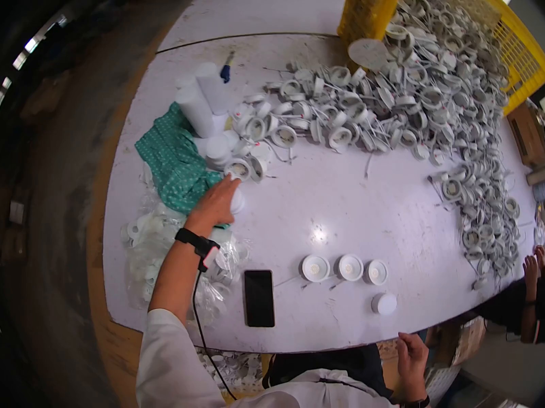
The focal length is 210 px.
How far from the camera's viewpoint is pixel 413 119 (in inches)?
21.34

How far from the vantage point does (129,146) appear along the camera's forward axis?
2.075ft

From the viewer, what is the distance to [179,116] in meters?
0.646

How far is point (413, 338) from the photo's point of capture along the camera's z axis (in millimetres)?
295

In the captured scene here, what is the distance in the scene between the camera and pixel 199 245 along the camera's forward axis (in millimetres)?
364

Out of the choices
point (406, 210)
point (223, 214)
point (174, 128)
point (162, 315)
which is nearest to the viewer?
point (162, 315)

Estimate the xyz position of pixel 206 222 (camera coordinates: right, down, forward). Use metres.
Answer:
(-0.128, 0.036, 0.394)

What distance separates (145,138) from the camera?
630 millimetres

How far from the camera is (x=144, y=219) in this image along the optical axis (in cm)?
50.8

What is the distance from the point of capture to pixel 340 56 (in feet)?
2.306

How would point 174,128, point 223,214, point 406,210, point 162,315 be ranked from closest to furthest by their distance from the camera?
point 162,315
point 223,214
point 406,210
point 174,128

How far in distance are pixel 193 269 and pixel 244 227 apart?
22.8 centimetres

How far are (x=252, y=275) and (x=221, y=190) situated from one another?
0.777ft

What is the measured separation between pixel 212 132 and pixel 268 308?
547mm

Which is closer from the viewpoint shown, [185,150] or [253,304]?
[253,304]

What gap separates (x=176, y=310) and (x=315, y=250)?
0.378m

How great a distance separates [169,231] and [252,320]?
0.322m

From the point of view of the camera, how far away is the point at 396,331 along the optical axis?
0.474 metres

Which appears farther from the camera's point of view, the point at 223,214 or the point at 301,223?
the point at 301,223

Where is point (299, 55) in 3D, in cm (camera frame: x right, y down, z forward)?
(10.1, -60.6, 69.0)

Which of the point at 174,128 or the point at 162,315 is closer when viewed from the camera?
the point at 162,315

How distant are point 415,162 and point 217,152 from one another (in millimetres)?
618

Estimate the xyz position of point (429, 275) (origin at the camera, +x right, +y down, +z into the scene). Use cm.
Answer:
(50.3, 23.4, 50.5)
